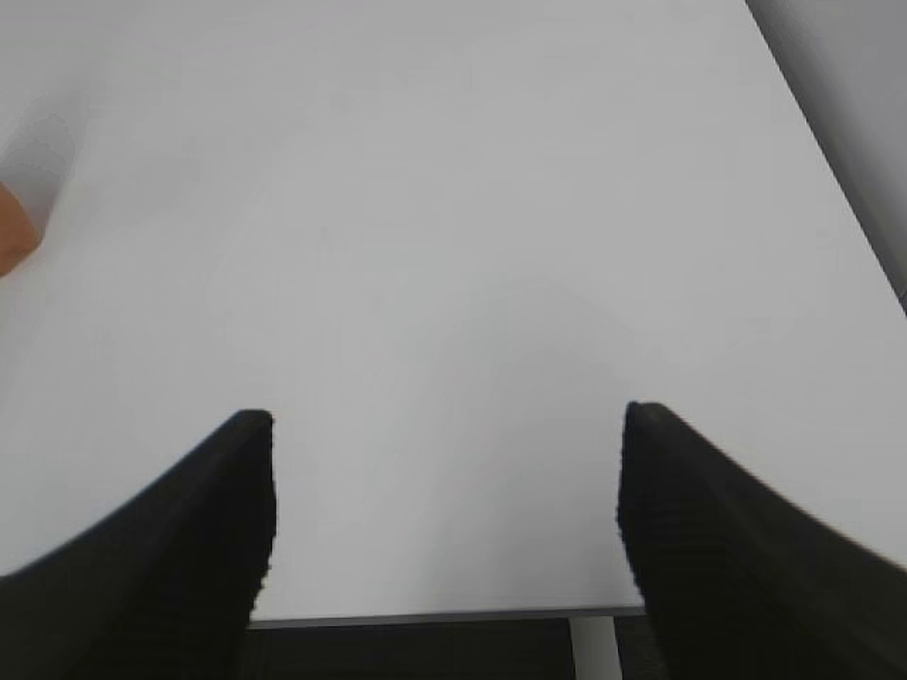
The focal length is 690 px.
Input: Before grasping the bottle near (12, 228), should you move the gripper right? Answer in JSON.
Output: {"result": false}
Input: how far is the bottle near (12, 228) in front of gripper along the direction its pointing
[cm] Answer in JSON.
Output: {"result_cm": 32.0}
